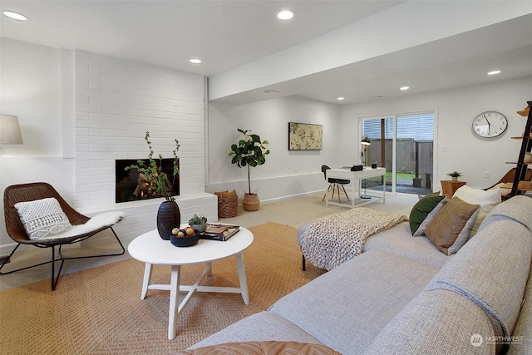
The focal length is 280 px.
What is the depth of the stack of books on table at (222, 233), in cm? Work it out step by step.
Edges: (200, 237), (240, 226)
Physical size ≈ 33.5 cm
Size in the image = √((240 - 200)² + (237 - 226)²) = 41 px
Depth = focal length × physical size / size in the image = 280 × 33.5 / 41 = 228.8 cm
